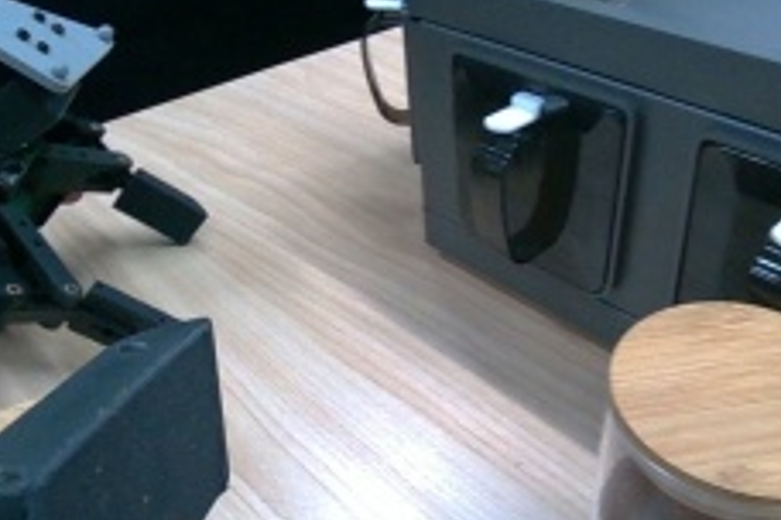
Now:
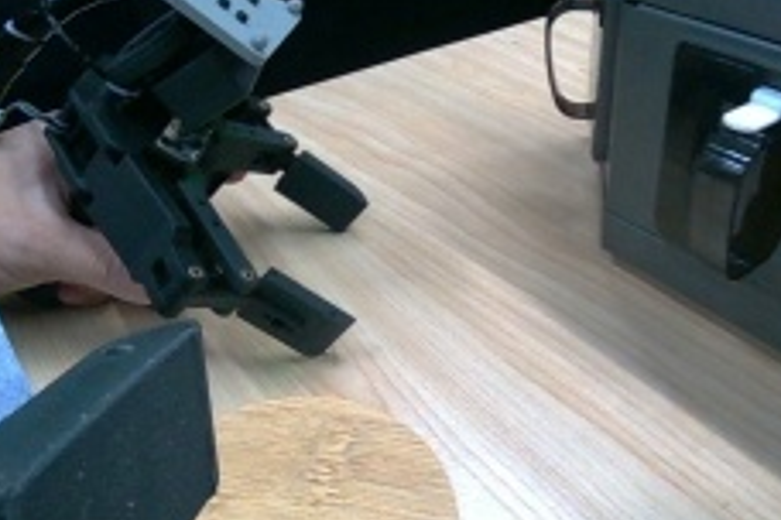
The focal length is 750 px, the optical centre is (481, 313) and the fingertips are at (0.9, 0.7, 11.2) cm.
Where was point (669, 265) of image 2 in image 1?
[476, 254]
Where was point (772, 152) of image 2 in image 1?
[536, 148]
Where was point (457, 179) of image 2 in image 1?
[300, 187]
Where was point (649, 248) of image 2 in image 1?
[460, 240]
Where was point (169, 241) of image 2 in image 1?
out of view
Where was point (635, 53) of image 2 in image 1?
[423, 64]
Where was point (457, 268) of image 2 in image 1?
[292, 271]
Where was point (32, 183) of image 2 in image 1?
out of view
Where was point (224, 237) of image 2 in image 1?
[47, 255]
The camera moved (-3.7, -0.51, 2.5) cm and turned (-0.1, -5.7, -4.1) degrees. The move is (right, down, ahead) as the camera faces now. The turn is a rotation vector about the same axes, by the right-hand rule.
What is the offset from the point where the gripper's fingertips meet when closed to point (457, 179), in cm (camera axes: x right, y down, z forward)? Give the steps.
Same point in image 1: (300, 187)
Lens distortion: small
With the camera's turn undone = (300, 187) rotated by (0.1, 5.7, 4.1) degrees = (387, 178)
Parallax in x = 387 - 457 = -70 px
Pixels from centre = 387 - 481 = -94 px
Depth = (focal length × move right - pixels from centre × move ahead) / parallax = (750 × (-3.7) - (-94) × 2.5) / (-70) = (-2775 - (-235)) / (-70) = -2540 / (-70) = 36.3 cm
Right of the camera = (x - centre x) × depth / focal length = (457 - 481) × 36.3 / 750 = -1.2 cm
Down from the camera = (y - centre y) × depth / focal length = (179 - 313) × 36.3 / 750 = -6.5 cm
From the fingertips = (right, down, depth) - fingertips = (-1.2, -6.5, 36.3) - (0.9, 0.7, 11.2) = (-2.1, -7.2, 25.1) cm
Is that point where the fingertips would close? no
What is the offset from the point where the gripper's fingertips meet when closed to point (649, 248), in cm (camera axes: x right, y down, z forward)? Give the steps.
Same point in image 1: (460, 240)
Lens distortion: small
With the camera's turn undone = (460, 240) rotated by (0.1, 5.7, 4.1) degrees = (540, 240)
Parallax in x = 540 - 649 = -109 px
Pixels from centre = 540 - 481 = 59 px
Depth = (focal length × move right - pixels from centre × move ahead) / parallax = (750 × (-3.7) - 59 × 2.5) / (-109) = (-2775 - 147.5) / (-109) = -2922.5 / (-109) = 26.8 cm
Right of the camera = (x - centre x) × depth / focal length = (649 - 481) × 26.8 / 750 = 6.0 cm
Down from the camera = (y - centre y) × depth / focal length = (248 - 313) × 26.8 / 750 = -2.3 cm
From the fingertips = (right, down, depth) - fingertips = (6.0, -2.3, 26.8) - (0.9, 0.7, 11.2) = (5.1, -3.0, 15.6) cm
Is that point where the fingertips would close? no
